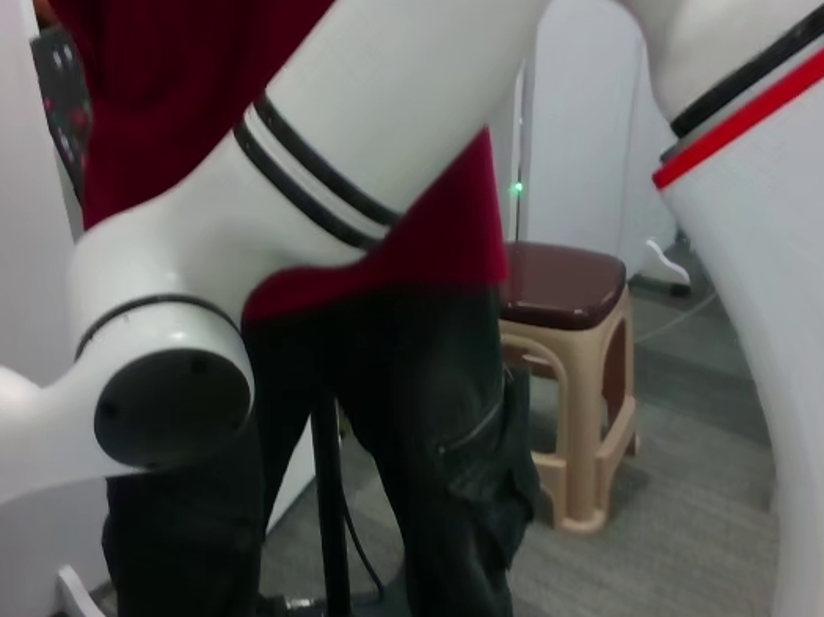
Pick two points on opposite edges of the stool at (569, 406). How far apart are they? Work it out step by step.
Actual span ≈ 55.0 cm
Edges: (564, 247), (573, 531)
Span in the image = √((573 - 564)² + (531 - 247)²) = 284 px
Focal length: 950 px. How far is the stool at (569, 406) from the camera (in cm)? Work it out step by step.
Depth = focal length · actual span / span in the image = 950 · 55.0 / 284 = 184.0 cm
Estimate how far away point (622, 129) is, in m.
2.345
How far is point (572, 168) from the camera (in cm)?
222.2
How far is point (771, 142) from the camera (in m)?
0.279
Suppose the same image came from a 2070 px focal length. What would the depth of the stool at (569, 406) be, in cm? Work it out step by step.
Depth = focal length · actual span / span in the image = 2070 · 55.0 / 284 = 400.9 cm
